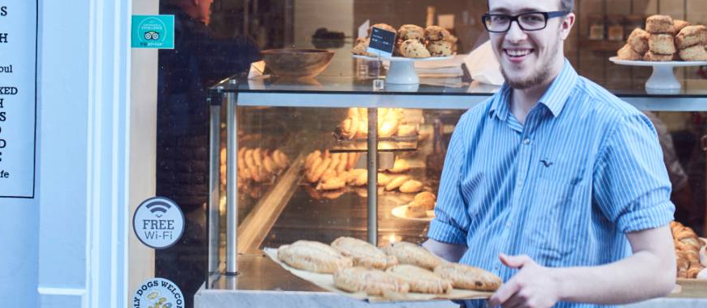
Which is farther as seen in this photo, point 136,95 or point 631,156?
point 136,95

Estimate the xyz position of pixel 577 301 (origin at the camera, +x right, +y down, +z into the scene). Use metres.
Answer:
(0.43, 0.29, 2.11)

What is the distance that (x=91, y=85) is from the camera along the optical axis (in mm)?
3448

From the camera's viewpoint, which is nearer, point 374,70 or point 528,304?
point 528,304

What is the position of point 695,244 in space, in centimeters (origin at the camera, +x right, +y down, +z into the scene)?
(113, 30, 359)

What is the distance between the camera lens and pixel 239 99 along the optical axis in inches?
138

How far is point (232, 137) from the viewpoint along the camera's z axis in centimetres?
358

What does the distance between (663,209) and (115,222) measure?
6.40 feet

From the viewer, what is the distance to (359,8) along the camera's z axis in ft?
12.6

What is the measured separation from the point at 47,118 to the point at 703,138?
2184 mm

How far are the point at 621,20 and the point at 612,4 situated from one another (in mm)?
113

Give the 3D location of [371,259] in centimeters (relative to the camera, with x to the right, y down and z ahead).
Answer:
(4, 23, 239)

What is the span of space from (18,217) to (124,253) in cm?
38

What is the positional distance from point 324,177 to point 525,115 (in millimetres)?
1500

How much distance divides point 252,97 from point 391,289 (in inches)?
56.1

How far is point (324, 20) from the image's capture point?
3.80 meters

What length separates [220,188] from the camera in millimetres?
3595

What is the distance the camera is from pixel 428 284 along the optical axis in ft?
7.24

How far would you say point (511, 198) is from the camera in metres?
2.31

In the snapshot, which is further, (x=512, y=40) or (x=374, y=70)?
(x=374, y=70)

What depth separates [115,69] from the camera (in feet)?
11.4
